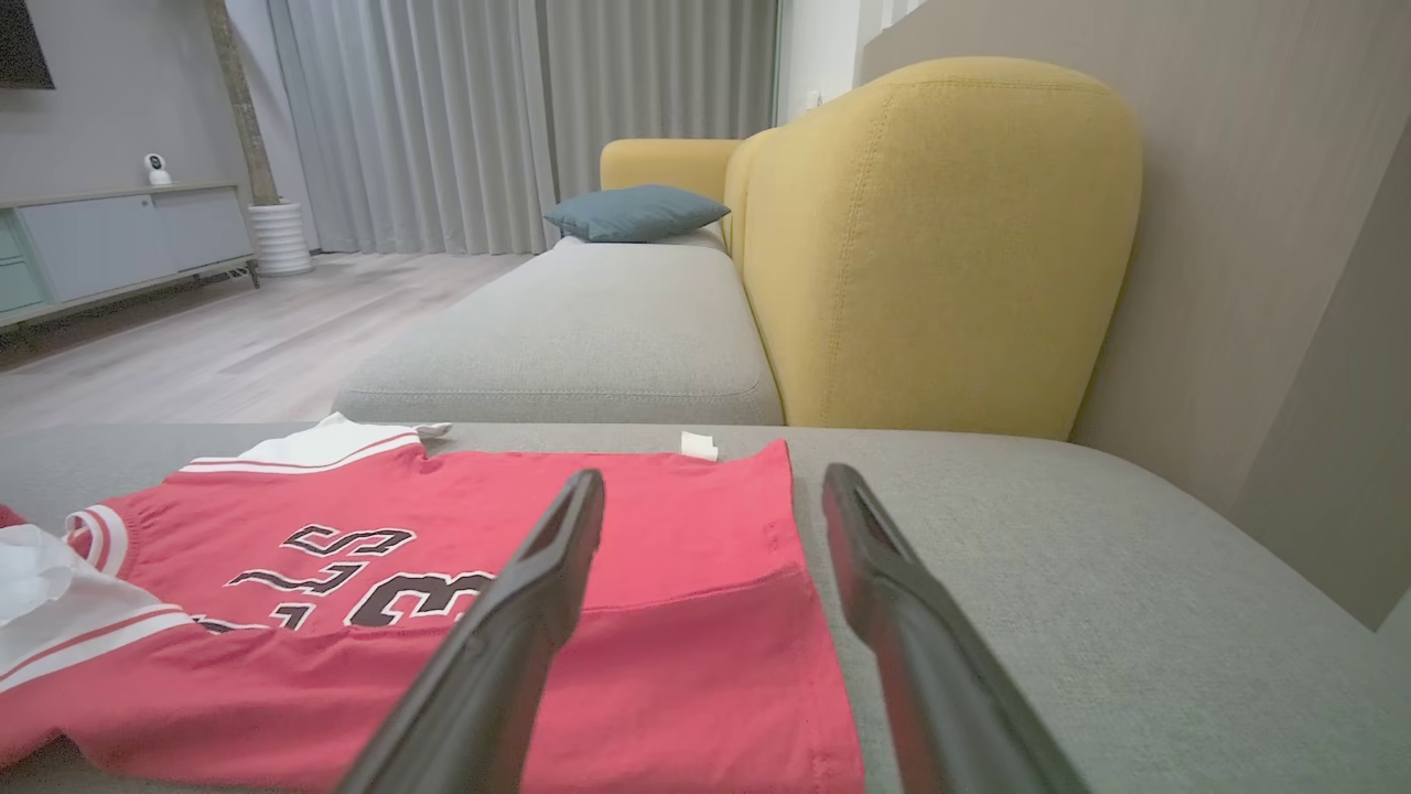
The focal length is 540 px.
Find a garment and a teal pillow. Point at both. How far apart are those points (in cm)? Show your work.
Garment: at (321, 544), depth: about 29.4 cm
Teal pillow: at (644, 213), depth: about 164.6 cm
Gap across the image: about 74.9 cm
Depth gap = 164.6 - 29.4 = 135.2 cm
Distance = sqrt(gap across the image^2 + depth gap^2) = sqrt(74.9^2 + 135.2^2) = 154.6 cm
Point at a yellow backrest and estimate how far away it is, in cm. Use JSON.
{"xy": [943, 191], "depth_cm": 48.2}
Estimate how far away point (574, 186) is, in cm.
349.2
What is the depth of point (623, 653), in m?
0.23
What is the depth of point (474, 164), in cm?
340.8
